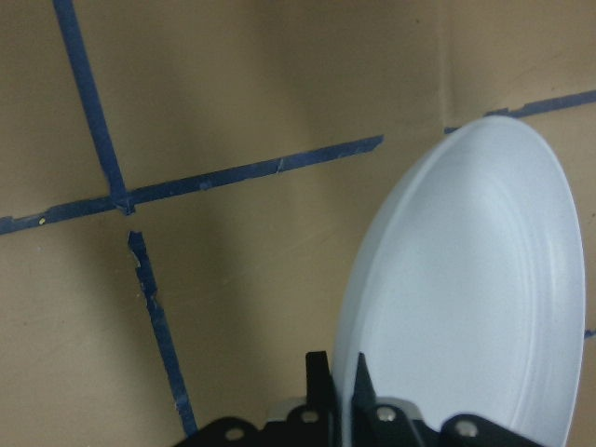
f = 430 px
Prompt: Distance between the surface at 566,314 and the surface at 247,315 please
Give it in millimeters. Tell me briefly.
Response: Roughly 207 mm in a straight line.

Prompt: The surface at 336,55 closer than 100 mm to the lens? (Y/N)
Response: N.

Prompt: I'd like to know the distance between the surface at 336,55 and the surface at 8,368. Give it in millimeters. Tell me briefly.
Response: They're about 298 mm apart.

